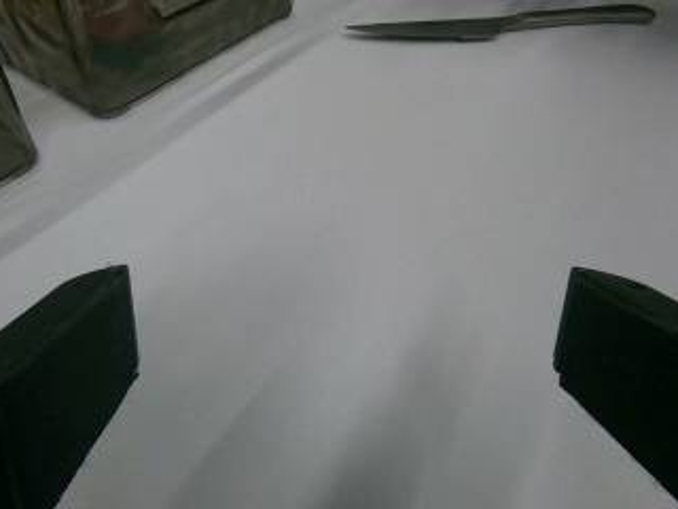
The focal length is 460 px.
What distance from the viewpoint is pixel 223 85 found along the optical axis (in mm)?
229

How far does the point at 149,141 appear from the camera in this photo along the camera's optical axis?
0.647 ft

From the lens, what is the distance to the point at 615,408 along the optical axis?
0.253ft

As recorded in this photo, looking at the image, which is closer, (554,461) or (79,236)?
(554,461)

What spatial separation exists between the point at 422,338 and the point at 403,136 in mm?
108

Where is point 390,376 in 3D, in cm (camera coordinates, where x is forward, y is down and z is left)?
(14.5, 3.8, -1.6)

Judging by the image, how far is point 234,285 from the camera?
6.21 inches

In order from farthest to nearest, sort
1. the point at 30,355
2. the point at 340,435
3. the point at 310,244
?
1. the point at 310,244
2. the point at 340,435
3. the point at 30,355

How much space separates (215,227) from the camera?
172 mm

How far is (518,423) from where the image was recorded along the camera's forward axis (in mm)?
142

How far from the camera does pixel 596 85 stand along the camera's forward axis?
27.6 cm

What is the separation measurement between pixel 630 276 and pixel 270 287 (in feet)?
0.460

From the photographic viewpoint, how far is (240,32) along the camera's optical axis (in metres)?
0.247

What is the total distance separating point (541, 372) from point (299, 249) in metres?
0.092

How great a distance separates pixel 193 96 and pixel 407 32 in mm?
136

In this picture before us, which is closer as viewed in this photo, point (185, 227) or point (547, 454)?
point (547, 454)

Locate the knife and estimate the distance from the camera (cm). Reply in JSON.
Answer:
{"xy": [494, 24], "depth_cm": 29.5}

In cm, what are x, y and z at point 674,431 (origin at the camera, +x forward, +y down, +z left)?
(6.8, 2.5, -4.7)
